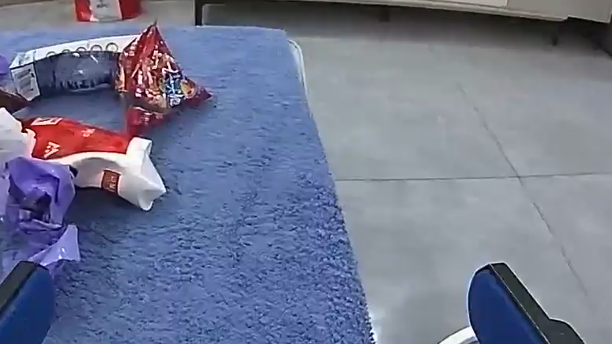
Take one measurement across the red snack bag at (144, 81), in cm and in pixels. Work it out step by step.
True size ≈ 5.8 cm
Endpoints: (122, 53), (169, 113)
Size in the image = √((169 − 122)² + (113 − 53)²) = 76 px
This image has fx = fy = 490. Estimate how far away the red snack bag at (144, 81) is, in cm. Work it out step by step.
Depth = focal length × true size ÷ size in the image = 490 × 5.8 ÷ 76 = 37.4 cm
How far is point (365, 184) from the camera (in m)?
1.05
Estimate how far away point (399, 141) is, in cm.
119.7
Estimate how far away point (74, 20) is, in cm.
188.3
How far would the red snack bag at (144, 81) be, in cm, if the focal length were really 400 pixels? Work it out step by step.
Depth = focal length × true size ÷ size in the image = 400 × 5.8 ÷ 76 = 30.5 cm
